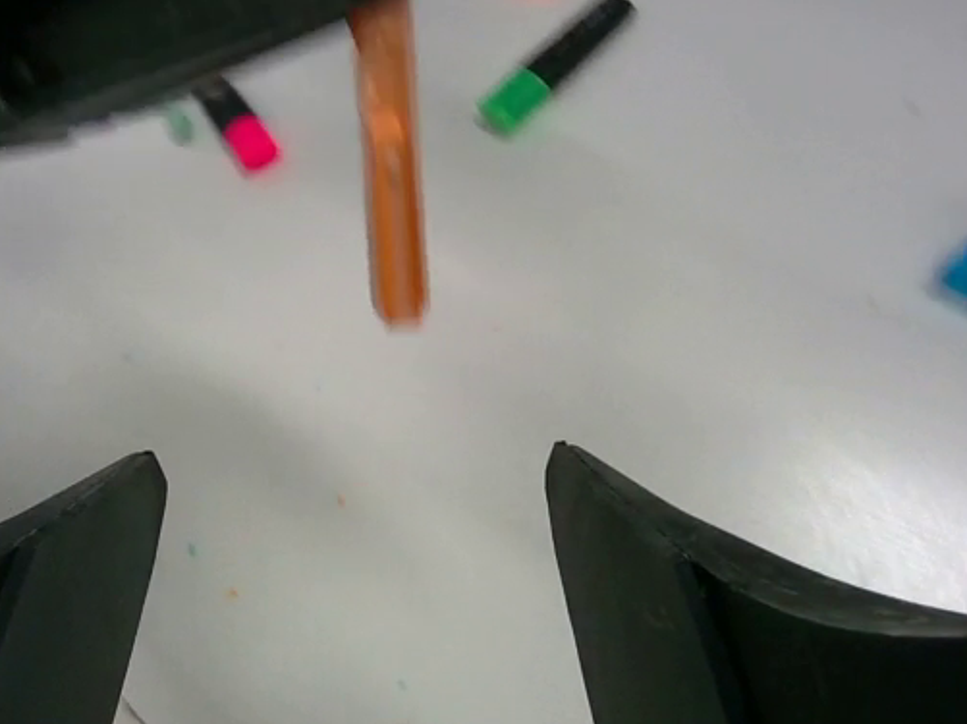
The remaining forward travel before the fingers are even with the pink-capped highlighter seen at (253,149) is thirty-four centimetres.
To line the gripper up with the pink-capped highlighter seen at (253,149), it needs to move seven centimetres to the left.
